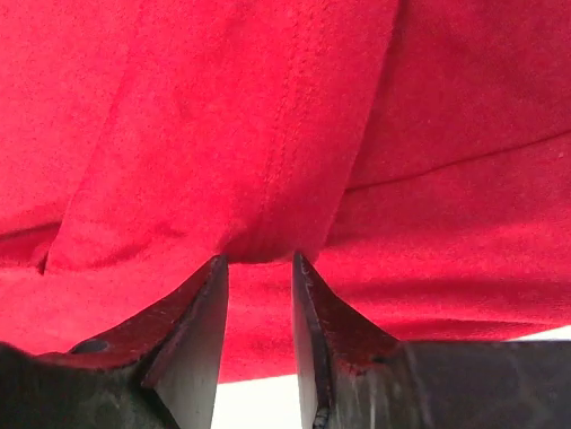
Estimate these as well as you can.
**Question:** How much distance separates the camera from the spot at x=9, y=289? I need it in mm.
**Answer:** Around 210 mm.

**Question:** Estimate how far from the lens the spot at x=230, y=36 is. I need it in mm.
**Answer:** Around 120 mm.

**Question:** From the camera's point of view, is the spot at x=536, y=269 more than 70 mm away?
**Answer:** Yes.

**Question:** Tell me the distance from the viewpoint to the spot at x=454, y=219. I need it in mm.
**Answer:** Around 140 mm.

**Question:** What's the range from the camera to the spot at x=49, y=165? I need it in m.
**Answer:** Around 0.168 m.

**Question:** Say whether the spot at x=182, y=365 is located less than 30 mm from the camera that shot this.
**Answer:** No.

